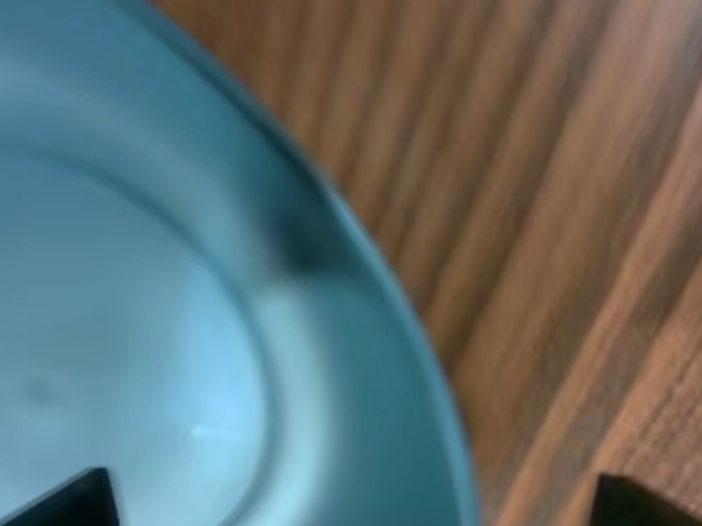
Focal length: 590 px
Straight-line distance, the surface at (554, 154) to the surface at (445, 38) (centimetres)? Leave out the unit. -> 2.9
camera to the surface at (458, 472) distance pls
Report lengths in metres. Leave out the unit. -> 0.130
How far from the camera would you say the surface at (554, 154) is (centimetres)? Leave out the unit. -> 10.7
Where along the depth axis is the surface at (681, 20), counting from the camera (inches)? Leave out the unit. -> 3.8
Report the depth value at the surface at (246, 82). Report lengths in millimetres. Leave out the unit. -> 111
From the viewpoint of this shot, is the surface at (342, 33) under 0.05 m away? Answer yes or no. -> no
